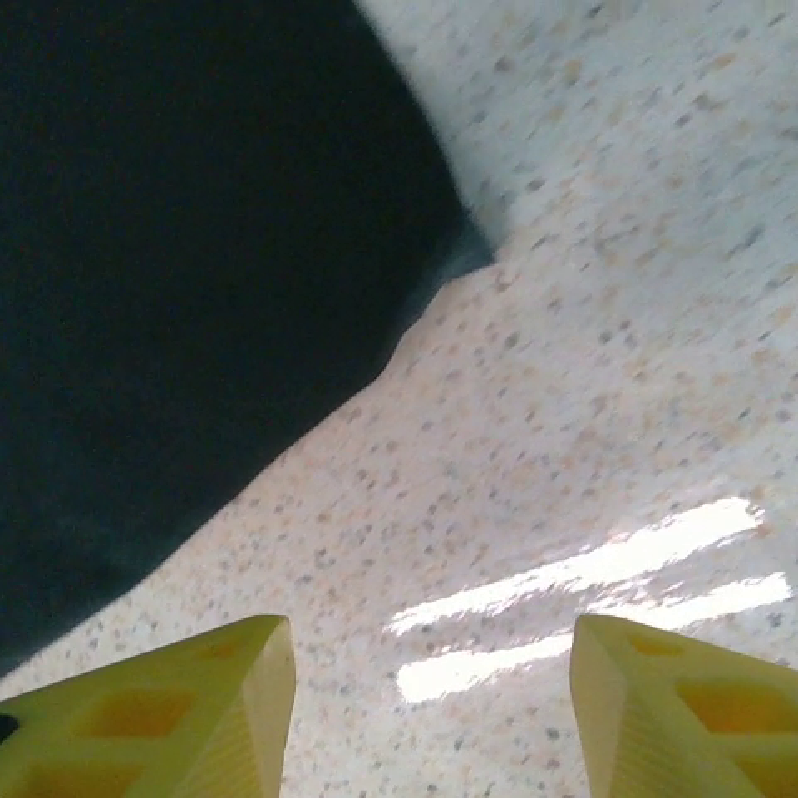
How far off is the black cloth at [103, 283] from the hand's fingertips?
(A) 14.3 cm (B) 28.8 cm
A
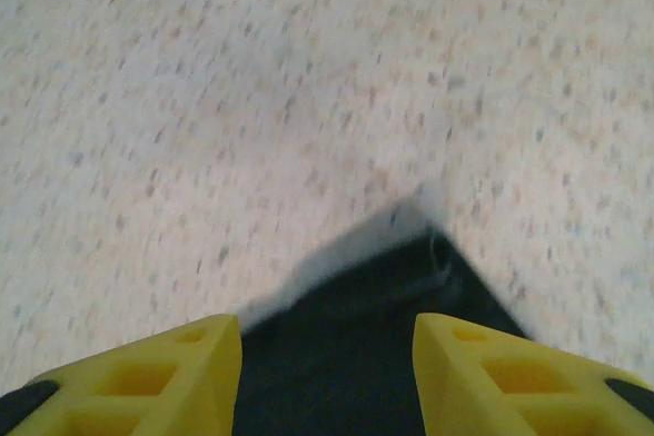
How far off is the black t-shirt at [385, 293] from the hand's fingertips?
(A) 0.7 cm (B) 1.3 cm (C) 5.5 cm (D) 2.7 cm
C
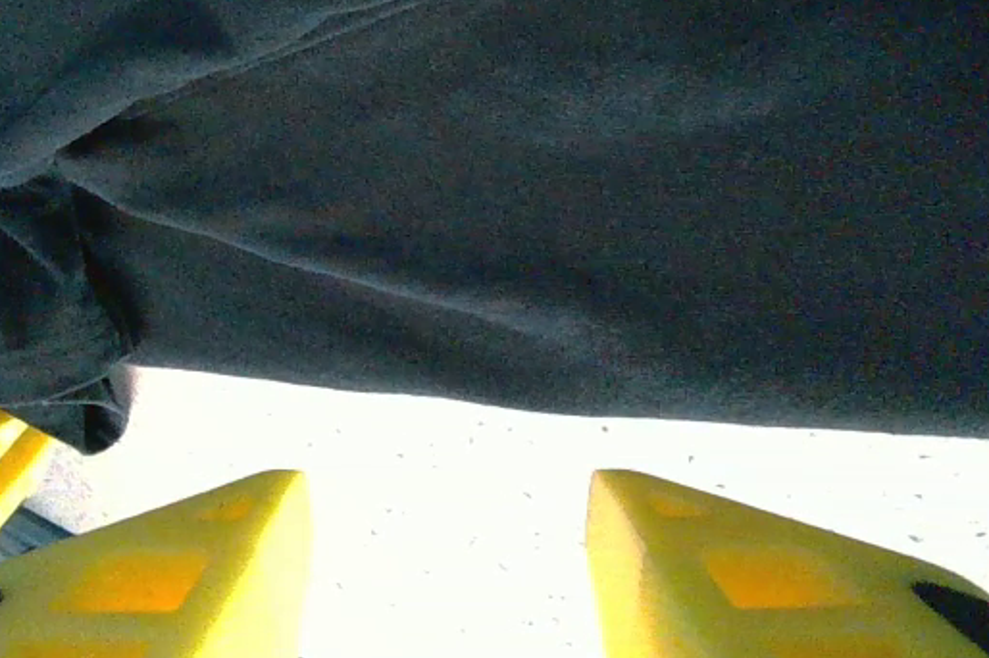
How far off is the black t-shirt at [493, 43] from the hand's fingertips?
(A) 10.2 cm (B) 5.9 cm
A
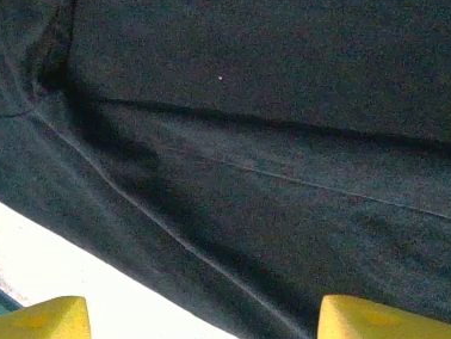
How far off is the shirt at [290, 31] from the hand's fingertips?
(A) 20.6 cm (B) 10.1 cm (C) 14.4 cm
C
